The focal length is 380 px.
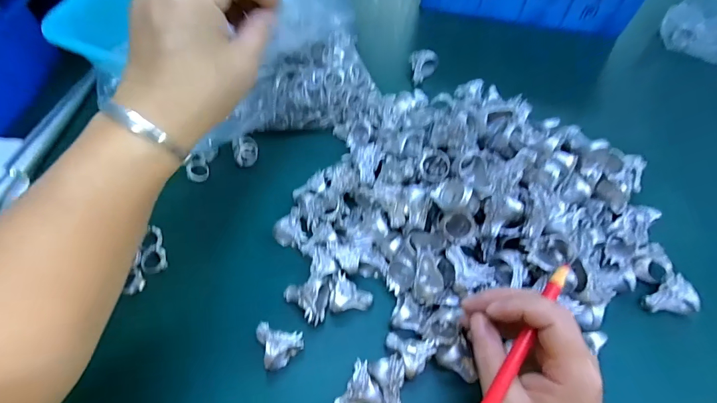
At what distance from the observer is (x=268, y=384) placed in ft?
0.979

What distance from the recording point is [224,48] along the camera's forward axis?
205 mm

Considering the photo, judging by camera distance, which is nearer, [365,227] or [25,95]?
[365,227]

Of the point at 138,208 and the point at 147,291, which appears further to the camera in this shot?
the point at 147,291

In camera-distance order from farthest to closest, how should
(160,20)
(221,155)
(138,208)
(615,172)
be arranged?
(221,155)
(615,172)
(138,208)
(160,20)

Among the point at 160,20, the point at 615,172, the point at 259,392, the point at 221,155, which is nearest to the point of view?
the point at 160,20

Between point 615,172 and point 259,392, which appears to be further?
point 615,172

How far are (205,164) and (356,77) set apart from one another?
18.4 centimetres

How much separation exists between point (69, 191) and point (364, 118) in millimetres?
267

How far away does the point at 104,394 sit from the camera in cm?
29.9

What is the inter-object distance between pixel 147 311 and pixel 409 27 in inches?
19.62

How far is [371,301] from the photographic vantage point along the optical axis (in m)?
0.326

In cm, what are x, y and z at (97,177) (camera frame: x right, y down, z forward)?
(-13.2, -1.2, 19.4)

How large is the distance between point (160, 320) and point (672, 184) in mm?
532

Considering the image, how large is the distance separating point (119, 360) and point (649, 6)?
69.8 cm

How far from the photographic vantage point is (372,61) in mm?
592

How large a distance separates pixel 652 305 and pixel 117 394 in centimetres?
44.2

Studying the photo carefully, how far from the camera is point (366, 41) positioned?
0.589 m

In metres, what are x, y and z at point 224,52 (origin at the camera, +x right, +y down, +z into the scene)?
(-0.072, -0.080, 0.205)

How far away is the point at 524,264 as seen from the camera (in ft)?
0.965

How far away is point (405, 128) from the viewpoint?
367 mm

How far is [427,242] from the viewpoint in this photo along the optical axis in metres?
0.331

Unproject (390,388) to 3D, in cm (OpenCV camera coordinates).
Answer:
(2.3, 13.8, 28.2)
